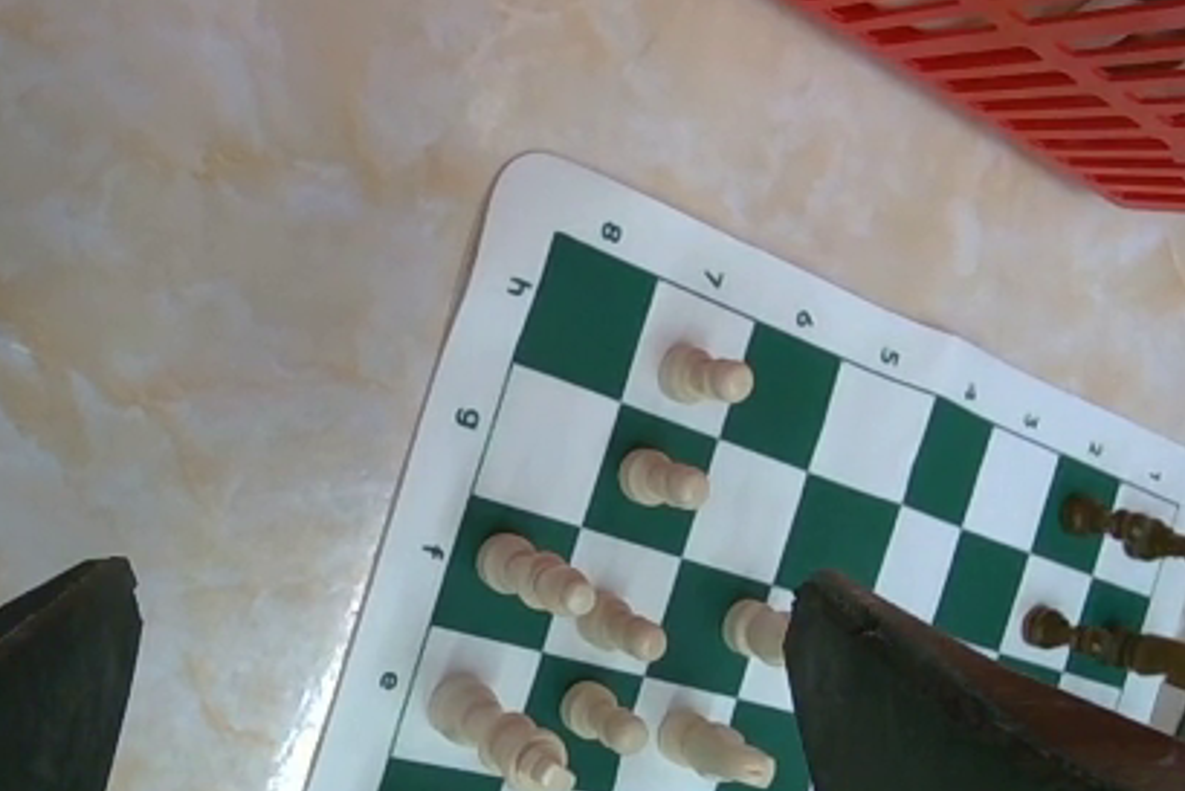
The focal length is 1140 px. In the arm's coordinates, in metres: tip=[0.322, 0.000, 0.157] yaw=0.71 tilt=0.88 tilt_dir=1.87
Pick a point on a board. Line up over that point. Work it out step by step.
Board: pixel (890, 453)
Spot straight below the gripper: (205, 489)
Error right in the picture: about 0.222 m
Error up in the picture: about 0.000 m
Picture right, in the arm's axes = (cos(yaw), sin(yaw)) = (cos(0.71), sin(0.71)) = (0.758, 0.652)
Picture up, in the arm's axes = (-sin(yaw), cos(yaw)) = (-0.652, 0.758)
Move = error right * picture right + error up * picture up = 0.222 * (0.758, 0.652) + 0.000 * (-0.652, 0.758) = (0.168, 0.145) m
Target = tip + move = (0.322, 0.000) + (0.168, 0.145) = (0.490, 0.145) m
Distance to move = sqrt(0.168^2 + 0.145^2) = 0.222 m
Lined up already (within 0.02 m)? 0.222 >= 0.02, so no
